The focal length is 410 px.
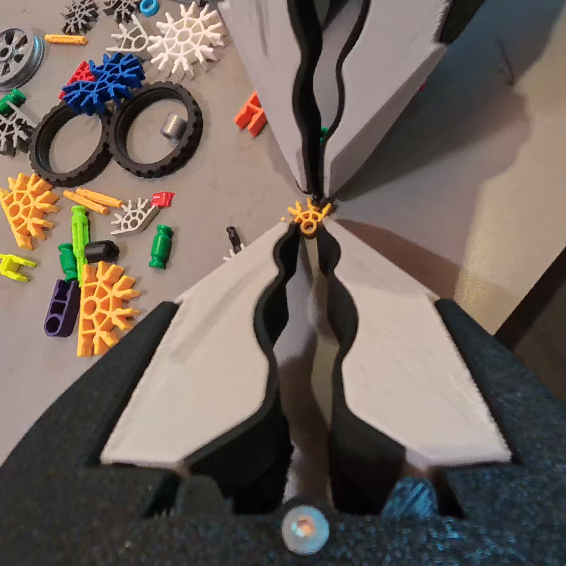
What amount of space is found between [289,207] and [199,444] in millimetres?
108

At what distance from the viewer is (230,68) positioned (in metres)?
0.183

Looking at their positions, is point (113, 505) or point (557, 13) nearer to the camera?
point (113, 505)

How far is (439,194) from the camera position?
141mm

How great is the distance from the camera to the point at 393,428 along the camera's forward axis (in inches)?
2.64

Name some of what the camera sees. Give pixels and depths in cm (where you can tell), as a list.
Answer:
- grey wheel (10,56): 22.4 cm
- small yellow fan-shaped connector (309,216)
- white snowflake connector (185,37): 19.1 cm

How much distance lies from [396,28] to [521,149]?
0.070 meters

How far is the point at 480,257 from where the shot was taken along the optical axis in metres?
0.132

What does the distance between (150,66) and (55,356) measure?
13.8 centimetres

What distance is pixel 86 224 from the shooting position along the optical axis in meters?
0.186

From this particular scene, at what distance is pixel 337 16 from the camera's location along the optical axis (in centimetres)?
17.0

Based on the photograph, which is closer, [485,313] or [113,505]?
[113,505]

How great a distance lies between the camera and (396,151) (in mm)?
150

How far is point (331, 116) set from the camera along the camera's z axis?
0.161 metres

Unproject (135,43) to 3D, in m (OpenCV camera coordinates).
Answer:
(-0.069, -0.115, 0.197)

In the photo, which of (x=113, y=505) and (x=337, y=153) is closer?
(x=113, y=505)

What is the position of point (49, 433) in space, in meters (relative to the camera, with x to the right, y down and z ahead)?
(-0.038, 0.024, 0.071)

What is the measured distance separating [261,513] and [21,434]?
0.105 metres
